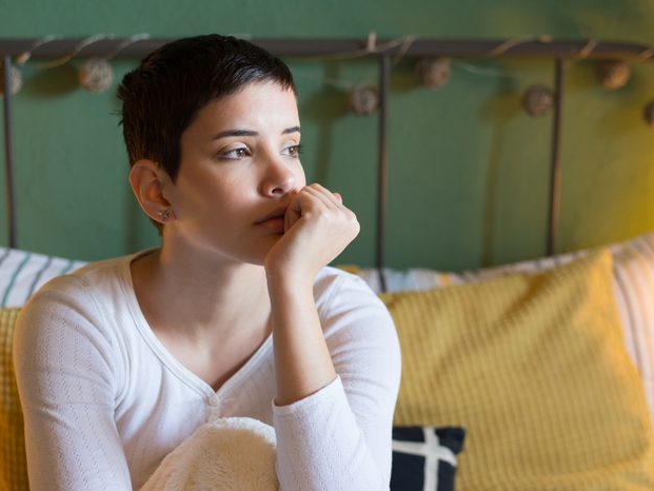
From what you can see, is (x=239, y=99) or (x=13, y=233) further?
(x=13, y=233)

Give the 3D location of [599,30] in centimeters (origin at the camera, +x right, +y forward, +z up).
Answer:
(57, 179, 45)

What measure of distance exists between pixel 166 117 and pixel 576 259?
35.2 inches

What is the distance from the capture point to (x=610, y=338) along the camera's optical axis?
151 cm

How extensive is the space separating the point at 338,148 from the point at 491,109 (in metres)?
0.33

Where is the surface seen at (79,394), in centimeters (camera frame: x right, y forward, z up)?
(-30, 105, -18)

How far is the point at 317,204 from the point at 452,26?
89 centimetres

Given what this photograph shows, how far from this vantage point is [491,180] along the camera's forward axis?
5.94ft

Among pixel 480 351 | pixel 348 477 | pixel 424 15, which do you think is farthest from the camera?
pixel 424 15

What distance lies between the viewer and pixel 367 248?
1810 mm

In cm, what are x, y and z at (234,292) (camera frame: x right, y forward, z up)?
(-12, 114, -6)

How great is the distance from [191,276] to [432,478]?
1.63 ft

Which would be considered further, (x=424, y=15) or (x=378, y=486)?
(x=424, y=15)

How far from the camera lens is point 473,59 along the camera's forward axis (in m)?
1.76

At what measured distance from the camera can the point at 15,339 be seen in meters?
1.10

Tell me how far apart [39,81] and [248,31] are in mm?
419

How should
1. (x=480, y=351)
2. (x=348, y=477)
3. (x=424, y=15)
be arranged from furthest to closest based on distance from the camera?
(x=424, y=15) → (x=480, y=351) → (x=348, y=477)

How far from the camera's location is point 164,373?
44.3 inches

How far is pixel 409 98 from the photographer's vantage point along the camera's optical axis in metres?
1.76

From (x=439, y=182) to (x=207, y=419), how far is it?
2.82 feet

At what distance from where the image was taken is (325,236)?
1.02m

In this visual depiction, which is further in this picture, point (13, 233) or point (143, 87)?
point (13, 233)

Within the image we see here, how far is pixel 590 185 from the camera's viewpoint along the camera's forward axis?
183 centimetres
